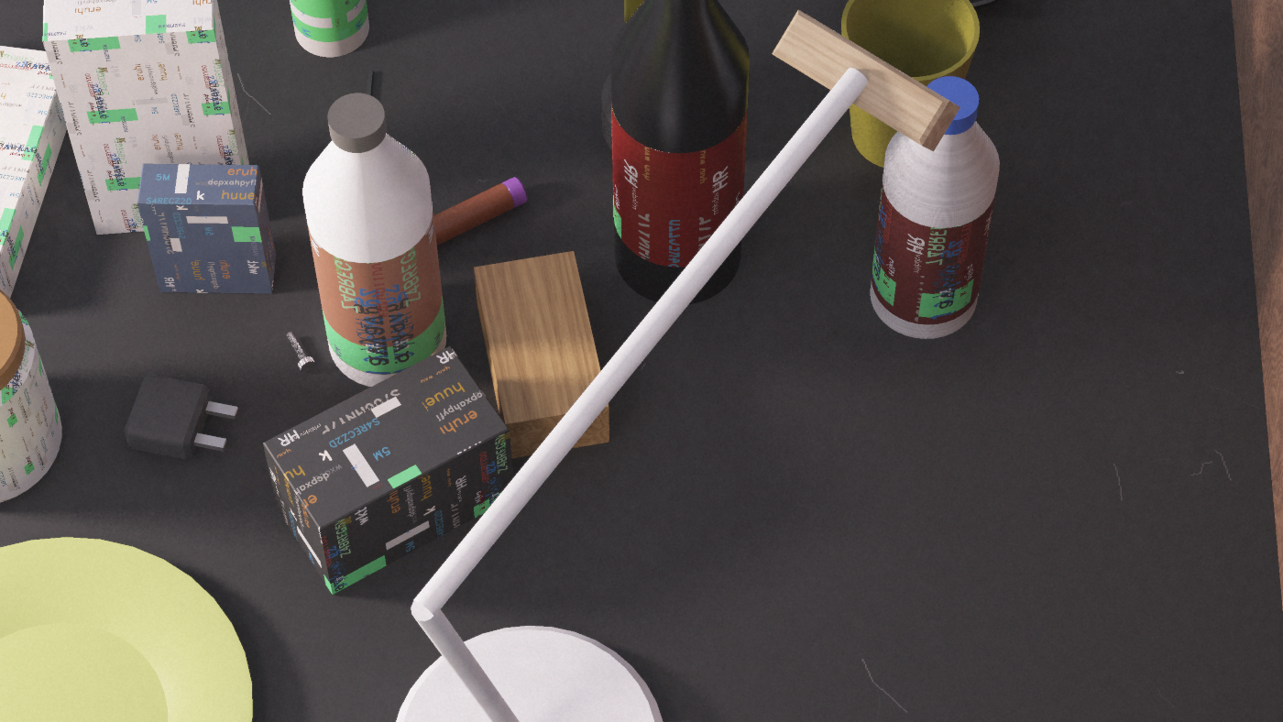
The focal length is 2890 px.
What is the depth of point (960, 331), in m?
1.703
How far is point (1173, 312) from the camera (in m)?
1.709
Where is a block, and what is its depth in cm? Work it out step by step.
Position in the image: (538, 346)
Endpoints: (490, 363), (594, 342)
Size in the image = √((594 − 490)² + (363 − 342)²) = 106 px
Actual size ≈ 6.1 cm
Distance = focal length × actual size ÷ size in the image = 2890 × 6.1 ÷ 106 = 166.3 cm
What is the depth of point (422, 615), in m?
1.309
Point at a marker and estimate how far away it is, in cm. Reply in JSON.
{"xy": [478, 209], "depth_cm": 173.3}
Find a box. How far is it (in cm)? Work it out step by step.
Position in the image: (390, 468)
Endpoints: (287, 524), (495, 412)
Size in the image = √((495 − 287)² + (524 − 412)²) = 236 px
Actual size ≈ 13.5 cm
Distance = focal length × actual size ÷ size in the image = 2890 × 13.5 ÷ 236 = 165.3 cm
